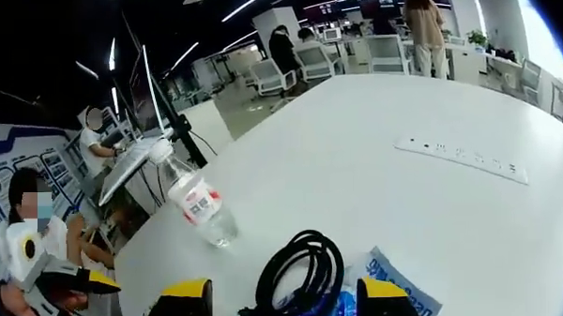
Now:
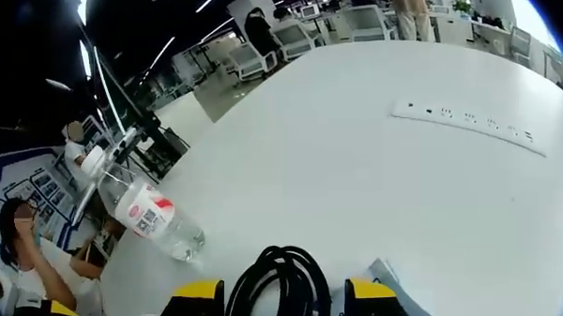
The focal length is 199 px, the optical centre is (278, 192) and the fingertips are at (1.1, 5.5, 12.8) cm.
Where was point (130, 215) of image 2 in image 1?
[187, 199]
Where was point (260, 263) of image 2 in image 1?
[290, 246]
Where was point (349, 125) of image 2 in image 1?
[359, 152]
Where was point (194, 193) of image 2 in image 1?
[227, 192]
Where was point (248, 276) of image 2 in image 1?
[277, 257]
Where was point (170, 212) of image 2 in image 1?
[218, 203]
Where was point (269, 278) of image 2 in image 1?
[297, 257]
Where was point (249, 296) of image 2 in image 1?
[275, 275]
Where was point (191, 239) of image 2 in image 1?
[228, 229]
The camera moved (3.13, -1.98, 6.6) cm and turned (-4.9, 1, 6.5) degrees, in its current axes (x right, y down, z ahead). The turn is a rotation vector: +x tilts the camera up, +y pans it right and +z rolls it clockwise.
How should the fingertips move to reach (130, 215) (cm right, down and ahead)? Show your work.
Match in image 1: (187, 199)
Lens distortion: too large to triangulate
Depth: about 15.2 cm
Right of the camera: about -14.2 cm
Down from the camera: about 2.2 cm
Offset = (right, down, depth) - fingertips = (-14.2, 2.2, 15.2) - (1.1, 5.5, 12.8) = (-15.3, -3.3, 2.4) cm
Is that point where the fingertips would close? no
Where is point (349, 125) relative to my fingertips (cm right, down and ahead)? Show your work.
Match in image 1: (359, 152)
Lens distortion: small
With the camera's turn undone = (359, 152) rotated by (4.9, -1, -6.5) degrees = (351, 125)
Shift in x = 351 - 349 = 2 px, too small to triangulate
Depth: about 26.5 cm
Right of the camera: about 10.3 cm
Down from the camera: about -9.8 cm
Offset = (right, down, depth) - fingertips = (10.3, -9.8, 26.5) - (1.1, 5.5, 12.8) = (9.2, -15.3, 13.7) cm
Is that point where the fingertips would close? no
